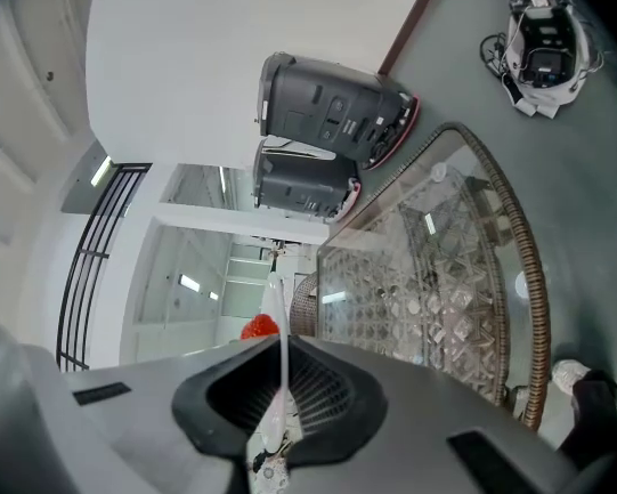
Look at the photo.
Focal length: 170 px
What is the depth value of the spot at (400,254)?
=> 31.2 centimeters
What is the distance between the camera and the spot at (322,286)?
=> 62.8 centimeters
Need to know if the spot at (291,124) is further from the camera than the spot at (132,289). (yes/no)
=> No
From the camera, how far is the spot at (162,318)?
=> 212.4 centimeters
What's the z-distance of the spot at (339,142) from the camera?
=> 114.1 centimeters
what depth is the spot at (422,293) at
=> 25.1 centimeters
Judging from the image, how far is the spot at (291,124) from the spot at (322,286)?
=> 105.4 centimeters
